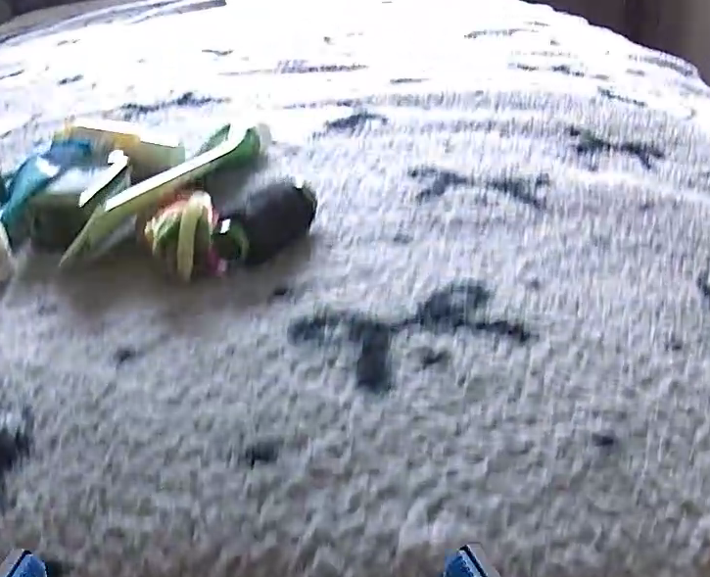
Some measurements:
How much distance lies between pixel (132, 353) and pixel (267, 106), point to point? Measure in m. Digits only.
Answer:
0.300
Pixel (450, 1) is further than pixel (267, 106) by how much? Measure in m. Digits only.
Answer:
0.566
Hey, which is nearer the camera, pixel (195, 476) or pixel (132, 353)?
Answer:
pixel (195, 476)
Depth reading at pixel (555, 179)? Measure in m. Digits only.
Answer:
0.339
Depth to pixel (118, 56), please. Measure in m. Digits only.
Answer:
0.678
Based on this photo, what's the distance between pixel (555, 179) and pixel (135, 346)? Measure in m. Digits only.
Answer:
0.253
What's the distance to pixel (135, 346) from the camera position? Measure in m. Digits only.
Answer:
0.205
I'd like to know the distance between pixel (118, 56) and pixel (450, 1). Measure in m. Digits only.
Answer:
0.625
